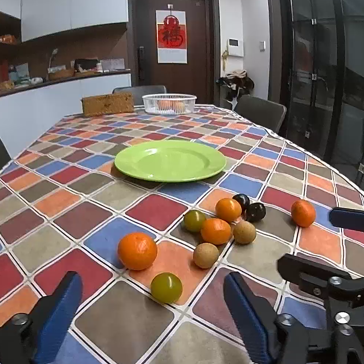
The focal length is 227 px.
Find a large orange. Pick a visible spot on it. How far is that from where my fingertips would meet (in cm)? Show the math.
Where the fingertips would meet: pixel (152, 274), depth: about 13.1 cm
Large orange: pixel (137, 251), depth: about 21.5 cm
Forward = object depth - fingertip depth = 21.5 - 13.1 = 8.4 cm
Right of the fingertips: about -1.4 cm
Down from the fingertips: about 0.0 cm
Straight-line distance = sqrt(forward^2 + right^2 + down^2) = sqrt(8.4^2 + (-1.4)^2 + 0.0^2) = 8.5 cm
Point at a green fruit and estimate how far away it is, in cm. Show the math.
Pixel: (166, 288)
Edges: (149, 288), (183, 288)
Span in the image = 183 - 149 = 34 px
Physical span: about 3.0 cm
Distance = focal length * physical span / span in the image = 227 * 3.0 / 34 = 20.0 cm
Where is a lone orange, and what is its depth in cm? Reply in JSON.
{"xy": [303, 213], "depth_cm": 26.0}
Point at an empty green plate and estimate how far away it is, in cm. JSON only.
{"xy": [170, 160], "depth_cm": 45.9}
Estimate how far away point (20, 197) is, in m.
0.374
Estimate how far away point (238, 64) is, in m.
1.979
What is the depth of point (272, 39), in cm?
133.6
